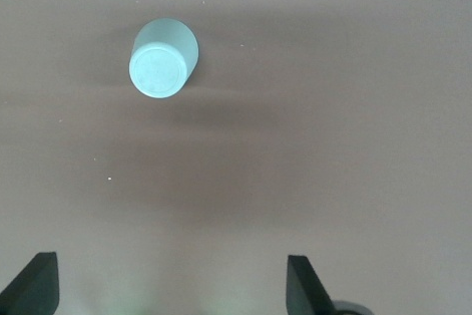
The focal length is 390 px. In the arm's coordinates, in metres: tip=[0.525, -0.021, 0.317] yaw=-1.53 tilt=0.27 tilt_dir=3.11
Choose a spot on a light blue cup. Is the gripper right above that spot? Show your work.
Light blue cup: pixel (164, 55)
Going straight down, the gripper lands at: (194, 71)
Gap right in the image ≈ -0.025 m
Gap up in the image ≈ 0.038 m
Image right, in the arm's axes = (cos(yaw), sin(yaw)) = (cos(-1.53), sin(-1.53)) = (0.041, -0.999)
Image up, in the arm's axes = (-sin(yaw), cos(yaw)) = (0.999, 0.041)
Move = gap right * image right + gap up * image up = -0.025 * (0.041, -0.999) + 0.038 * (0.999, 0.041) = (0.037, 0.027) m
Goal = tip + move = (0.525, -0.021) + (0.037, 0.027) = (0.562, 0.006) m
Distance to move = sqrt(0.037^2 + 0.027^2) = 0.046 m
Lined up (within 0.02 m)? 0.046 >= 0.02, so no
